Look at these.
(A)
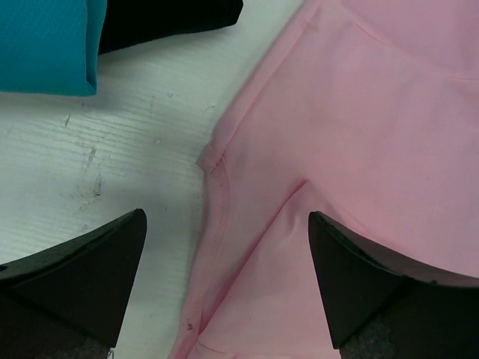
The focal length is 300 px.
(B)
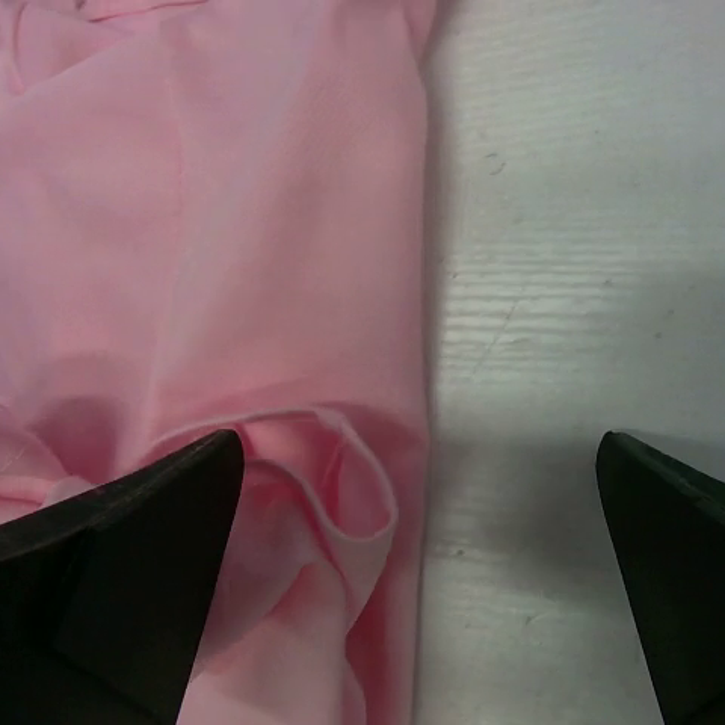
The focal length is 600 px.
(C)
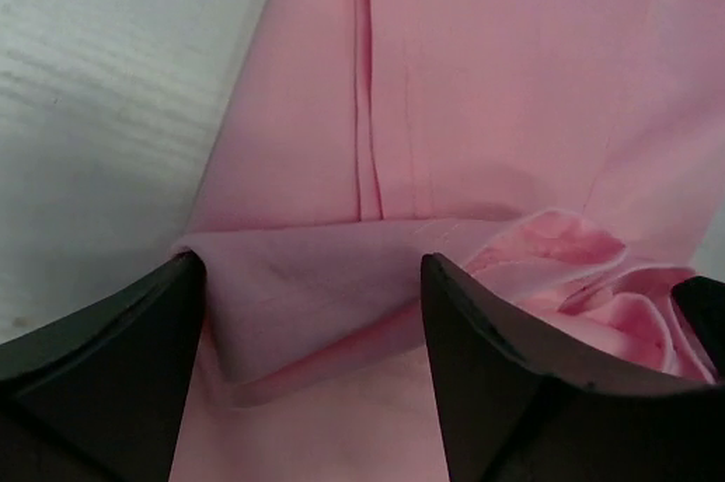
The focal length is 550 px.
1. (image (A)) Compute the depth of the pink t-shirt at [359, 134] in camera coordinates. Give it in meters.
Roughly 0.212 m from the viewpoint.
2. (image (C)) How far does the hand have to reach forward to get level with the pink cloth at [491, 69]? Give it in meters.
0.075 m along the approach axis.
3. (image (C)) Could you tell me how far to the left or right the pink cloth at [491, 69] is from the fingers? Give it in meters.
Looks like 0.058 m to the right.
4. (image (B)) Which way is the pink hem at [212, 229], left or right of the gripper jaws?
Left, judging by the image.
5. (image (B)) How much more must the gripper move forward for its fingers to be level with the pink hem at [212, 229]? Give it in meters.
0.052 m or so.
